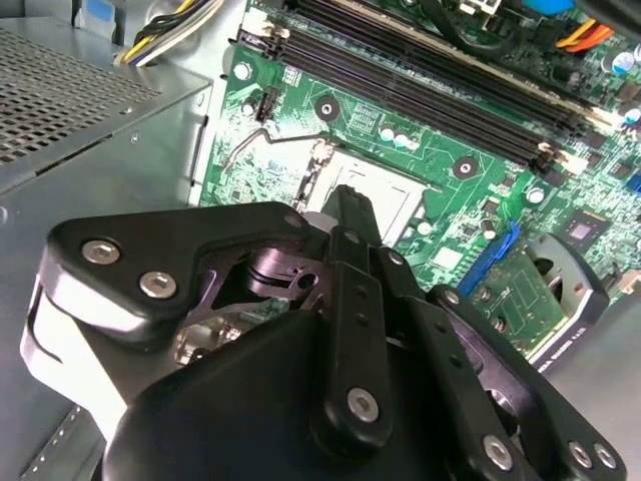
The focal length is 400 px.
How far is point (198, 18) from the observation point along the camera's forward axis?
17.0 centimetres

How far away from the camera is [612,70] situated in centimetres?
16.2

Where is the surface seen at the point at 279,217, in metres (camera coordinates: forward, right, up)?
(0.112, -0.011, 0.006)

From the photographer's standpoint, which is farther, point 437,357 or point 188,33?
point 188,33

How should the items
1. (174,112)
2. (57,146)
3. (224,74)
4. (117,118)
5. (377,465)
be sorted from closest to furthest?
(377,465), (57,146), (117,118), (174,112), (224,74)

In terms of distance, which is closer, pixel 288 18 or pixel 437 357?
pixel 437 357

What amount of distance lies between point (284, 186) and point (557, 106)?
134 mm

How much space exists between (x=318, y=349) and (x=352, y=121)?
0.463 ft

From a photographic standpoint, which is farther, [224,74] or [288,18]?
[224,74]

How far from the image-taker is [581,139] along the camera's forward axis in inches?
6.63

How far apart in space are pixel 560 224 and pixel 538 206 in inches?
0.67

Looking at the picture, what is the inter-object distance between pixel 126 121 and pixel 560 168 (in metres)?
0.179

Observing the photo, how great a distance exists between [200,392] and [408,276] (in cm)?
7.7

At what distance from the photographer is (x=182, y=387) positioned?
6.0 cm

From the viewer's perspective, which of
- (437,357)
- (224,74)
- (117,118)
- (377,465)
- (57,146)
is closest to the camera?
(377,465)

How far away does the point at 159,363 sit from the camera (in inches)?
2.70

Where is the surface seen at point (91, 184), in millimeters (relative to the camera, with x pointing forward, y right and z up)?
(123, -71, 17)

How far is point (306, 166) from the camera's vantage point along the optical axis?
8.14 inches

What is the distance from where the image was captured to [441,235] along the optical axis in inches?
8.67

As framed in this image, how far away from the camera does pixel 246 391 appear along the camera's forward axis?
6.5 cm

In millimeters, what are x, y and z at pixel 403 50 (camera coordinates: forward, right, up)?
(171, 36, 81)

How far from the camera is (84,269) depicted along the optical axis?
6.6cm

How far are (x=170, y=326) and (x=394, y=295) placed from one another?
0.197 feet
